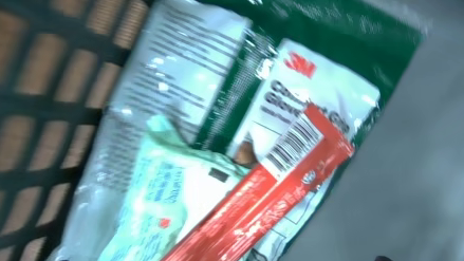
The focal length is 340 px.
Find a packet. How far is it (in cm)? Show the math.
Location: (313, 149)
Endpoints: (209, 215), (245, 251)
Size in pixels = √((245 - 209)² + (251 - 215)²) = 51 px
Physical size ≈ 2.7 cm
Distance from the camera = focal length × physical size / size in pixels = 340 × 2.7 / 51 = 18.0 cm
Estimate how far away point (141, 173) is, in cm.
17.4
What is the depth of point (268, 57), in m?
0.180
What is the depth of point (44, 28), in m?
0.157
